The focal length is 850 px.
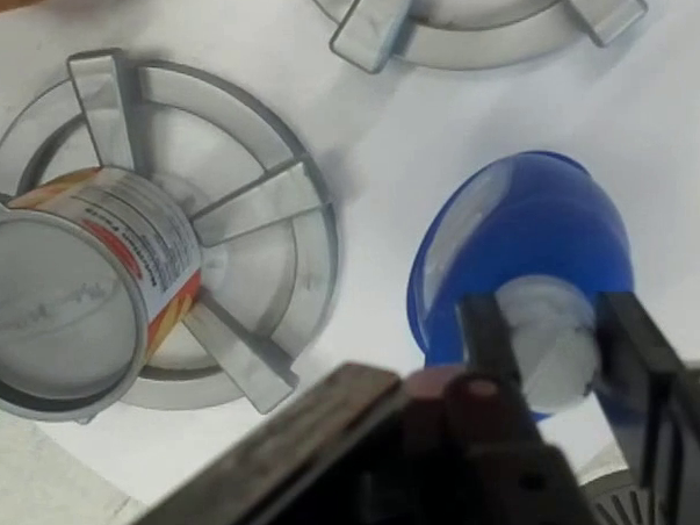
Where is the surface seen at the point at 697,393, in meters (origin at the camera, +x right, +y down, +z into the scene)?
(0.052, 0.019, 0.124)

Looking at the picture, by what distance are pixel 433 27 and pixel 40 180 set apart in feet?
0.49

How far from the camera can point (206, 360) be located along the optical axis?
324mm

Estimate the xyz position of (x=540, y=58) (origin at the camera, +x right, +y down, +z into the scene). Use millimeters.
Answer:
(62, -66, 273)

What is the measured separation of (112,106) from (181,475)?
0.498 feet

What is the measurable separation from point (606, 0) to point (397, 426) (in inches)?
6.67

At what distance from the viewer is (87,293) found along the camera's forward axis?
0.25 metres

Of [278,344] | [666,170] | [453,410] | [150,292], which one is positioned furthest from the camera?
[278,344]

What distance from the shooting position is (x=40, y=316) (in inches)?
9.94

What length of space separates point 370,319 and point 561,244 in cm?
12.7

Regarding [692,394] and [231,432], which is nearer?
[692,394]

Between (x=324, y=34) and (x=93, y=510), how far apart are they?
0.77m

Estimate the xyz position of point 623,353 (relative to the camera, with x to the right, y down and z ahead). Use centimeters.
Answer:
(4.9, 1.6, 15.0)

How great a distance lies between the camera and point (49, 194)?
251 millimetres

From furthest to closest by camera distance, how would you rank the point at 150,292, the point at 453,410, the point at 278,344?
the point at 278,344 → the point at 150,292 → the point at 453,410

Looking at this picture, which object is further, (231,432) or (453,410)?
(231,432)

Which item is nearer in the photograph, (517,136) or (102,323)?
(102,323)

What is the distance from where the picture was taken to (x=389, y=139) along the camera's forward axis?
0.29 meters

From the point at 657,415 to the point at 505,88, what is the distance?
6.51 inches

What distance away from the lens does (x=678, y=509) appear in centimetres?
12.6

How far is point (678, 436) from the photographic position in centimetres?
12.4

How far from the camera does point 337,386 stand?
0.12m

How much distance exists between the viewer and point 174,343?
12.75 inches
